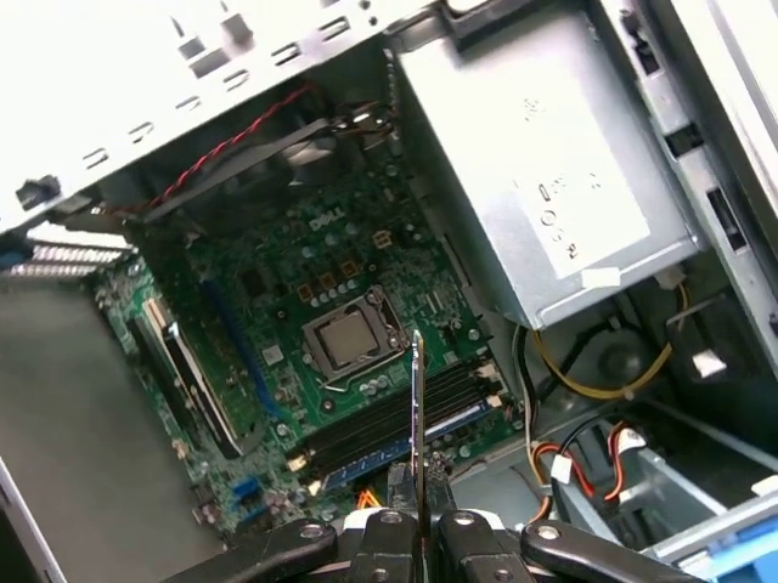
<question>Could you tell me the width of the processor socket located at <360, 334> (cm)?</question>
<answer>~4.6 centimeters</answer>
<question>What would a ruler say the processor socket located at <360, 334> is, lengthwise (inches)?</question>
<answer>~2.6 inches</answer>
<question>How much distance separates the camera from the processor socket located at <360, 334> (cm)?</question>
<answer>~34.6 centimeters</answer>
